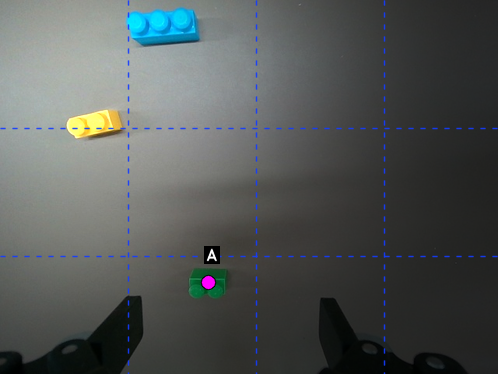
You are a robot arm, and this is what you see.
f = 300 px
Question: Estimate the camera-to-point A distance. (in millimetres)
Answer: 533 mm

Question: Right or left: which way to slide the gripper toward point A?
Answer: left

